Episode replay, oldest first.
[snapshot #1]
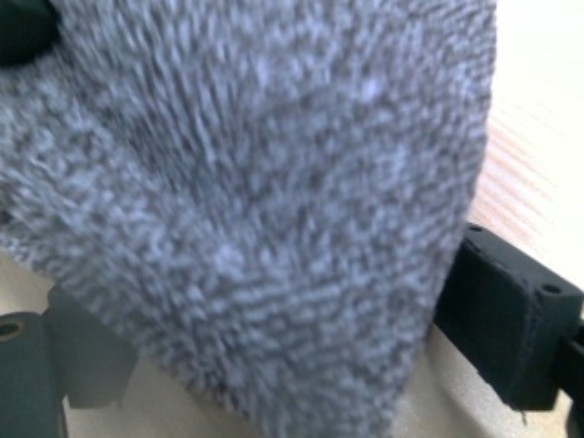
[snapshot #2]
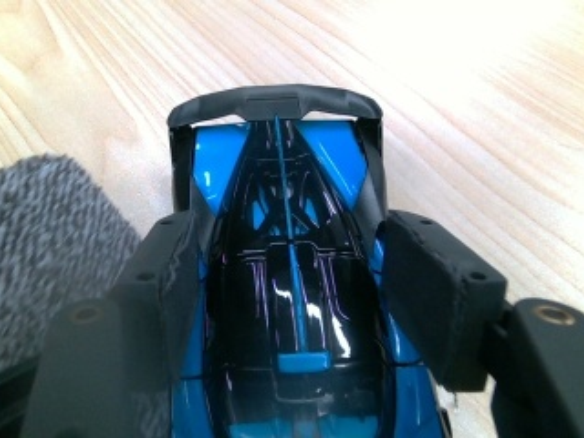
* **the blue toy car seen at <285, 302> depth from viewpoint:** 8.5 cm
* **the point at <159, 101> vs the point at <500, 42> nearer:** the point at <159, 101>
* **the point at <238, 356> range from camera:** 8.2 cm
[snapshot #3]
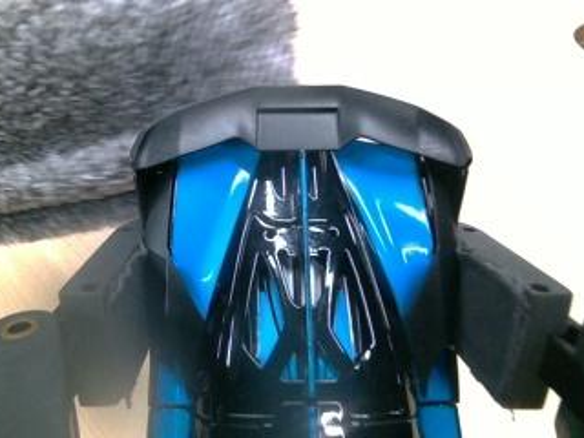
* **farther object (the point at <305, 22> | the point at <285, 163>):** the point at <305, 22>
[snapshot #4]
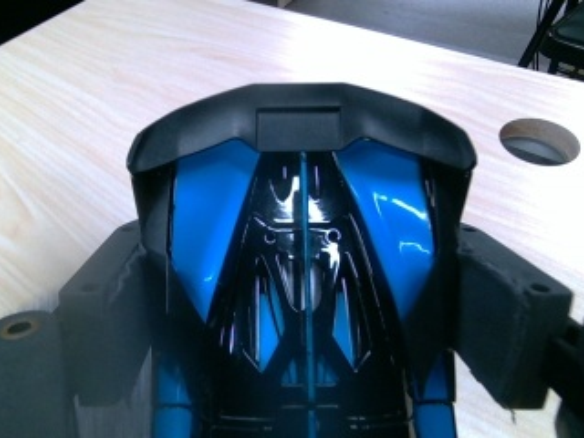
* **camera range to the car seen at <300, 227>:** 7.7 cm
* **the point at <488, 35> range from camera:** 134.1 cm
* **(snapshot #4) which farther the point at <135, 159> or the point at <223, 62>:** the point at <223, 62>
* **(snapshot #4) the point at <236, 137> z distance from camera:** 7.9 cm
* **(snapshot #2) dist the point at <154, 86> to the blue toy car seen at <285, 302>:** 13.5 cm
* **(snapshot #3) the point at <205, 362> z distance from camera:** 7.3 cm
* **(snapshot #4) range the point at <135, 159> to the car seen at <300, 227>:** 3.5 cm
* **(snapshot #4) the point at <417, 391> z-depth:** 7.4 cm
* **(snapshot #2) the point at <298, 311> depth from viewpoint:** 8.4 cm
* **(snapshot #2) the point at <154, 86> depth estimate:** 17.6 cm
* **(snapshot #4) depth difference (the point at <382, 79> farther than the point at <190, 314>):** 27.5 cm
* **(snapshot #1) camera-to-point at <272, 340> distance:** 6.3 cm
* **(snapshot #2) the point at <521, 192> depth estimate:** 15.7 cm
